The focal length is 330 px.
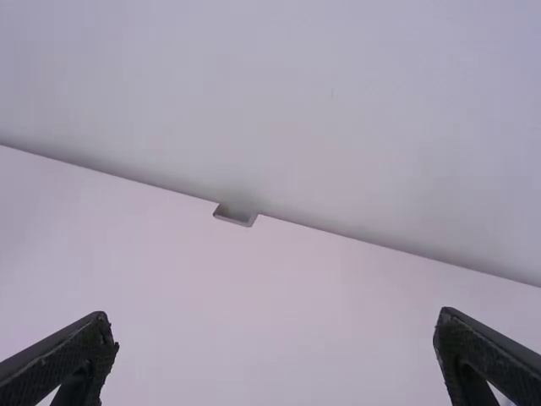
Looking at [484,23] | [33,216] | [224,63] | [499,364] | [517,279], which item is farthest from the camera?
[33,216]

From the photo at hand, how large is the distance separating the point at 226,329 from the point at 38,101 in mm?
501

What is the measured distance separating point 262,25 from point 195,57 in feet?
0.324

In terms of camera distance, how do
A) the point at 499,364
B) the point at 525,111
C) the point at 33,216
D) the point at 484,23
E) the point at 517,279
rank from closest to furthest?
the point at 499,364 < the point at 484,23 < the point at 525,111 < the point at 517,279 < the point at 33,216

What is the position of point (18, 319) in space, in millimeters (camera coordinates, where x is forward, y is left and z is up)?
(379, 293, -130)

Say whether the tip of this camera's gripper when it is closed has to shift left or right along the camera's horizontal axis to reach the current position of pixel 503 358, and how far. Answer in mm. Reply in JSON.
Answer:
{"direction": "right", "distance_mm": 47}

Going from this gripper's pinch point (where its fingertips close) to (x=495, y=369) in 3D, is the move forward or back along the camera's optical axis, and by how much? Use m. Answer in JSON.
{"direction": "back", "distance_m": 0.026}

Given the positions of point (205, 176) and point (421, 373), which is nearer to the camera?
point (421, 373)

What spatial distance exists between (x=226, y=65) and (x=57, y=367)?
1.297 feet

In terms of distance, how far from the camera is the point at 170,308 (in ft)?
1.292

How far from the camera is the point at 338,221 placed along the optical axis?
502 mm

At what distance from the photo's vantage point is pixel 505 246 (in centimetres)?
43.5

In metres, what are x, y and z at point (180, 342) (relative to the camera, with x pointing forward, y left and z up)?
(0.365, 0.101, -0.149)

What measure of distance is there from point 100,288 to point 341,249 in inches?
12.57

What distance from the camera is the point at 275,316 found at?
389mm

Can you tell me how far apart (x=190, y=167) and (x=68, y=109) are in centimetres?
22.9

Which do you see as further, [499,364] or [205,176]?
[205,176]

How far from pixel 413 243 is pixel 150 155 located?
17.18 inches

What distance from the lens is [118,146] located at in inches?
22.01

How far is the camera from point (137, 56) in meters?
0.440

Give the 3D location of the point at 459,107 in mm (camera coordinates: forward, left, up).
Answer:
(352, -201, 106)

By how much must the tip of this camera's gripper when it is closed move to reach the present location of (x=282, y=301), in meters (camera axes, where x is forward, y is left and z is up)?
(0.309, -0.013, -0.080)

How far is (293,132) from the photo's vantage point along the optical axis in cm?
43.4

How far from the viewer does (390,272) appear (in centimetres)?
43.8

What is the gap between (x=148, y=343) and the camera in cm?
36.2

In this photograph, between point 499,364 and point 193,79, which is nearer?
point 499,364

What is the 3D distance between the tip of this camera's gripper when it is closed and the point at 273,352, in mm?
291
